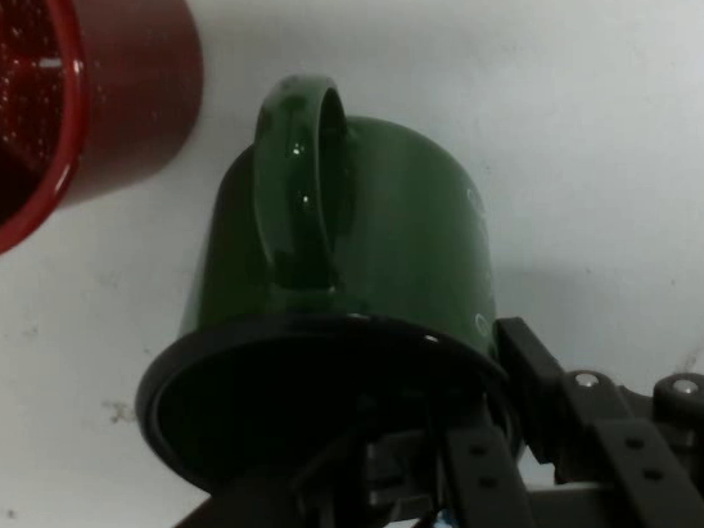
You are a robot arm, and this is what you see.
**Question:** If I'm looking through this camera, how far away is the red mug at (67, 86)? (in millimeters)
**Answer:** Depth: 177mm.

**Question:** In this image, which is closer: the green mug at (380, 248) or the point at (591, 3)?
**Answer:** The green mug at (380, 248) is closer to the camera.

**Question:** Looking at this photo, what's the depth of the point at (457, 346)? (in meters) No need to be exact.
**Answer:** Around 0.15m.

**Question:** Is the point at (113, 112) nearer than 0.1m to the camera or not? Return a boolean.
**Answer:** false

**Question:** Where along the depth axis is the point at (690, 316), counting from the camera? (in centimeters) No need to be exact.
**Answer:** The depth is 25cm.

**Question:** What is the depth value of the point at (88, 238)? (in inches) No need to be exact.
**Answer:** It's roughly 11in from the lens.

